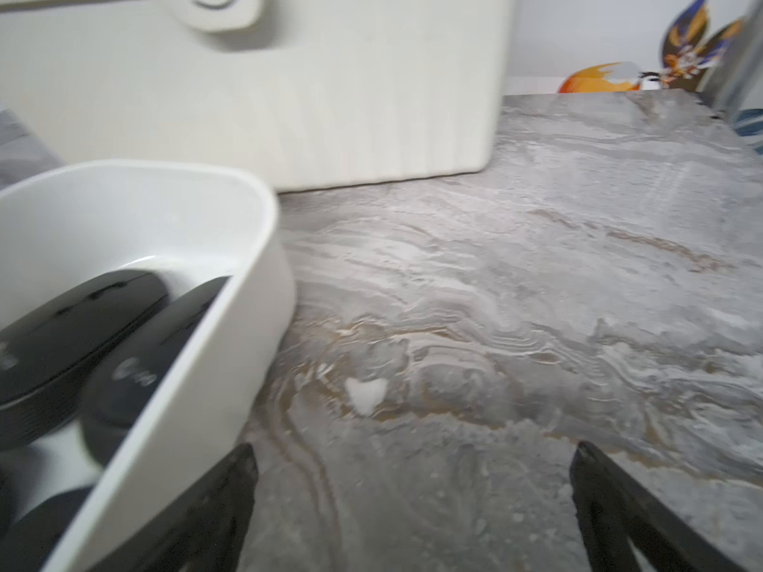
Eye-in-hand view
Does the TCP fall short of the white storage box @ (185,221) after 17 centimetres along its heading? (yes/no) -> No.
How much does the wrist need to advance for the fingertips to be even with the black mouse @ (124,380)? (in centimeters) No need to be exact. Number only. -> 3
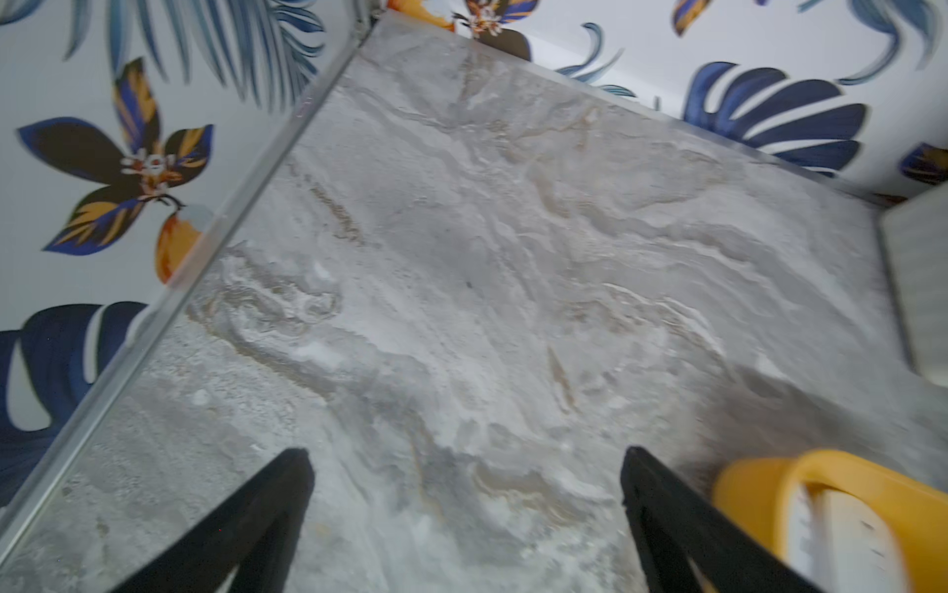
Does the TCP fall short of the yellow bin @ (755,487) after 11 centimetres along its heading? (yes/no) -> No.
